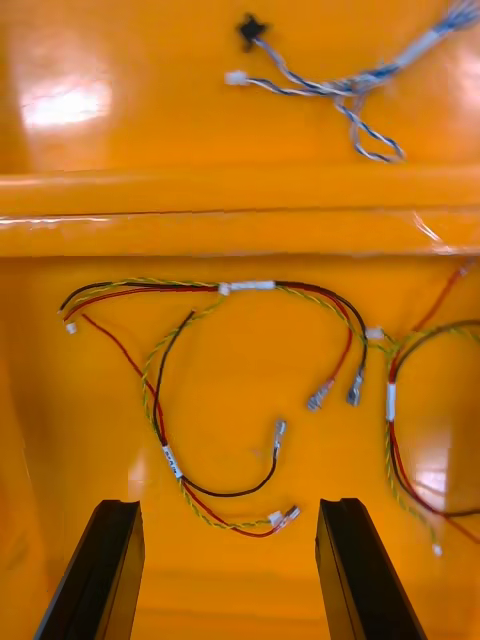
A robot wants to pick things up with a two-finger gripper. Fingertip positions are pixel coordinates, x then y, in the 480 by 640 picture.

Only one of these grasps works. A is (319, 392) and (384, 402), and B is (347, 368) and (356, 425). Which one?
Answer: A

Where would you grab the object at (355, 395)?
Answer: [[333, 391], [371, 398]]

